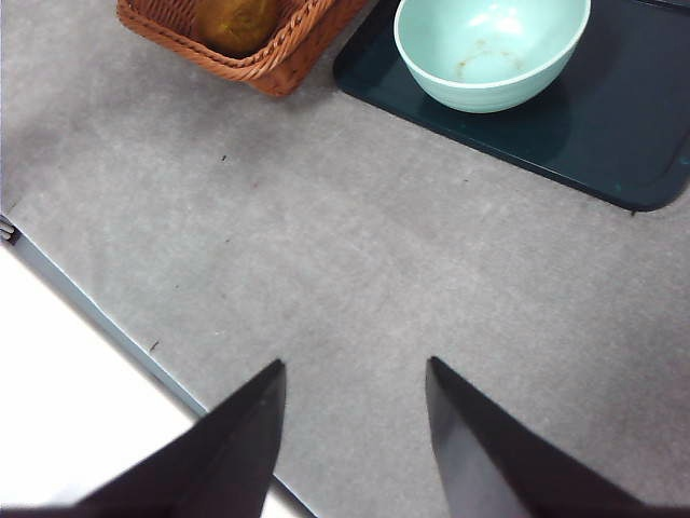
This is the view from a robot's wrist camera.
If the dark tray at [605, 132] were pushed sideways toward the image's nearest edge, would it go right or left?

right

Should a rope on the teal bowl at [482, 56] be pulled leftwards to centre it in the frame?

yes

